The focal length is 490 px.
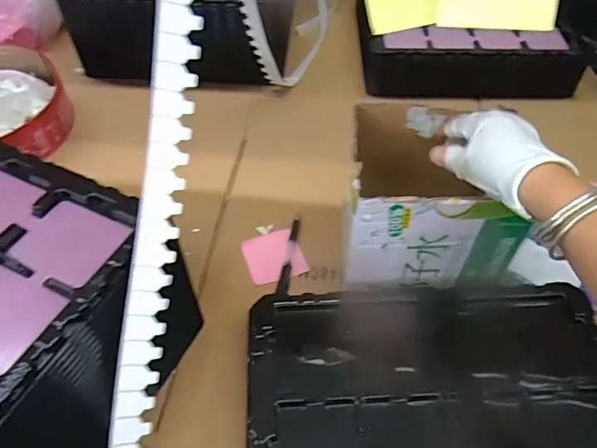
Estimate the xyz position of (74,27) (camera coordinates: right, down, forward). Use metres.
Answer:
(-0.385, -0.337, 0.843)

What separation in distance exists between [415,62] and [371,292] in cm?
46.1

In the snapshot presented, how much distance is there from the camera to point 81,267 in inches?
16.72

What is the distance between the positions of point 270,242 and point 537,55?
565 millimetres

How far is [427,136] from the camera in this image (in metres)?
0.561

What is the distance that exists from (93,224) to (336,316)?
0.275 meters

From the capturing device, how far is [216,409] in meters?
0.576

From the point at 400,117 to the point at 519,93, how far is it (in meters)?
0.455

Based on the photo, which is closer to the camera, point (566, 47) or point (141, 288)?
point (141, 288)

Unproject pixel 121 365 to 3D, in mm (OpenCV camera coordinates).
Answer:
(-141, 113, 392)

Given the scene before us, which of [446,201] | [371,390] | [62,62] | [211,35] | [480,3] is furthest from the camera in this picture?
[62,62]

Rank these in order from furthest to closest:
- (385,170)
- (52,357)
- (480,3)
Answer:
(385,170), (52,357), (480,3)

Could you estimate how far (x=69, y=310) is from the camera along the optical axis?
0.394 metres

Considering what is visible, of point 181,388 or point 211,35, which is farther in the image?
point 211,35

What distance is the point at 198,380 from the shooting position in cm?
58.2

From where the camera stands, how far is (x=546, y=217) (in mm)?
381

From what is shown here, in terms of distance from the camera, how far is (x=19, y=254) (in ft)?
1.416

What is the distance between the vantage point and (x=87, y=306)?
0.395 metres

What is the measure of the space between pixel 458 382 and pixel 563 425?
0.349 feet

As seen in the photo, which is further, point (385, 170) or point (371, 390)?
point (385, 170)

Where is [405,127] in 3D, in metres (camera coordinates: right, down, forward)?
(0.121, -0.109, 0.554)

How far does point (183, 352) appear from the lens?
23.02 inches

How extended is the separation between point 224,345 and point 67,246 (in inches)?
9.80
